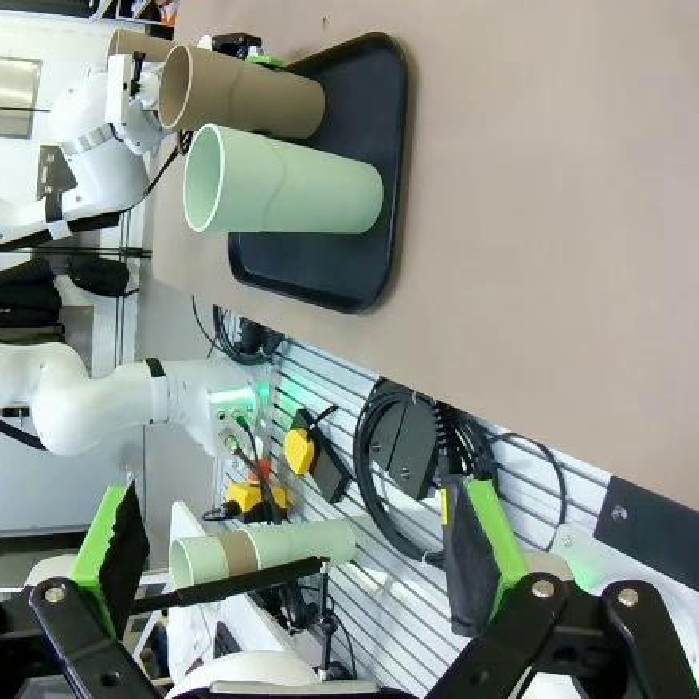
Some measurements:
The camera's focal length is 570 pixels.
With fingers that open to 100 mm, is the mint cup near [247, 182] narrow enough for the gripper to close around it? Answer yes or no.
yes
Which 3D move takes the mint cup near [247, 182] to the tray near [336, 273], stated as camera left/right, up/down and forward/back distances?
right: 79 mm / down: 54 mm / forward: 143 mm
